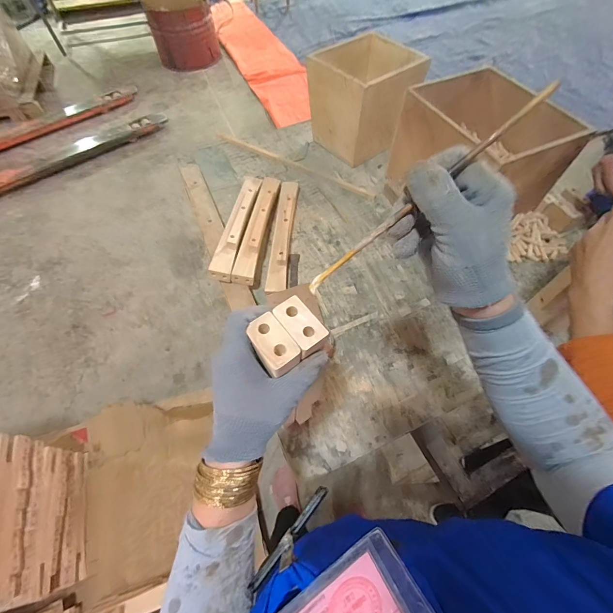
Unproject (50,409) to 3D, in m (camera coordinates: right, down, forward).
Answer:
(-1.152, 0.462, 1.388)

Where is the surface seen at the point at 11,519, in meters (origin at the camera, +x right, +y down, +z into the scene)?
(-0.786, 0.568, 0.822)

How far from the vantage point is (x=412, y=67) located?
809 millimetres

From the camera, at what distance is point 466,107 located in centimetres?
85.6

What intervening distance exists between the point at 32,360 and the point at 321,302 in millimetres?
1627

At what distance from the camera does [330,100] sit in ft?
2.84

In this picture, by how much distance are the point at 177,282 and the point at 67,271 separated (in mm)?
679

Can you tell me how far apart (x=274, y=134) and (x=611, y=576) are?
47.62 inches

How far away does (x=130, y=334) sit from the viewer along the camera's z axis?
1.54 m

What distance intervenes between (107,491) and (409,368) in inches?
46.14

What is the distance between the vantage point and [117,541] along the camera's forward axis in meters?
1.06

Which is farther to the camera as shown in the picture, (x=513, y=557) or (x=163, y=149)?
(x=163, y=149)

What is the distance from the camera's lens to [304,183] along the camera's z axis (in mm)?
922

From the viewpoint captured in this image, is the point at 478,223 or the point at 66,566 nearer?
the point at 478,223

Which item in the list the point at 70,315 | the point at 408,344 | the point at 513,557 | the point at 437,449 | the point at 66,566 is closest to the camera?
the point at 513,557

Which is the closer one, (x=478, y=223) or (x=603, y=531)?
(x=478, y=223)

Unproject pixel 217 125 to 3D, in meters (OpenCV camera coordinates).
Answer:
(-0.710, -1.437, 2.454)

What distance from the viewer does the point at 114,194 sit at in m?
2.17

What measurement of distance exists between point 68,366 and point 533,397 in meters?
1.84

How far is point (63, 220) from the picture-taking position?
79.74 inches

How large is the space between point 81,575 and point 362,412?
44.97 inches

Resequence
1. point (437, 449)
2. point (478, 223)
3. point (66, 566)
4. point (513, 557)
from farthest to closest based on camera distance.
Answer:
1. point (66, 566)
2. point (437, 449)
3. point (513, 557)
4. point (478, 223)

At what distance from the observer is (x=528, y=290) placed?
0.74 metres
